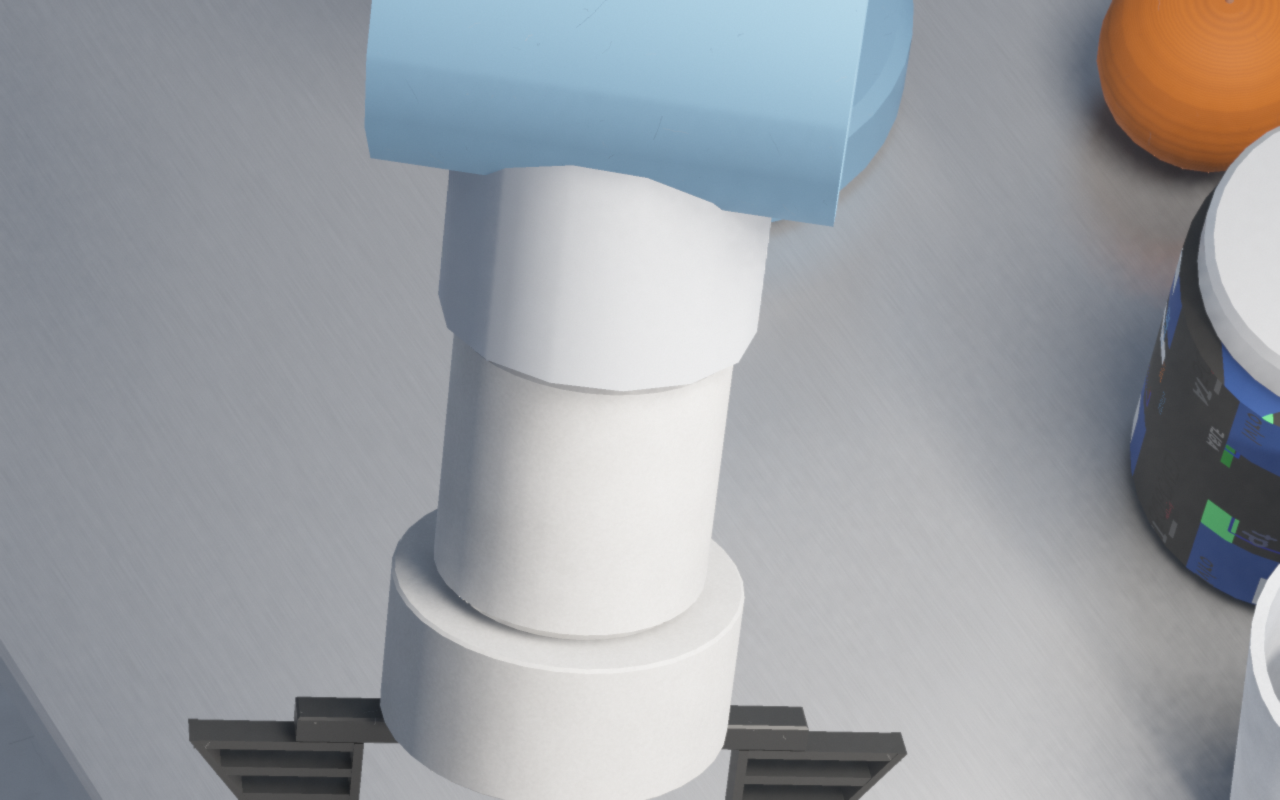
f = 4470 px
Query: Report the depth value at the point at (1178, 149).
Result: around 45.9 in
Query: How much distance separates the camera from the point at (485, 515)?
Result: around 33.7 in
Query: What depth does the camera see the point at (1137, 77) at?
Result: around 45.6 in
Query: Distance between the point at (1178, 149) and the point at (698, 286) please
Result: around 14.4 in
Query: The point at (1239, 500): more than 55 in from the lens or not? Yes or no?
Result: no
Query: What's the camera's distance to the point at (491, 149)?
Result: around 31.8 in
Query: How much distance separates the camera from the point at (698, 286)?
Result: around 32.5 in
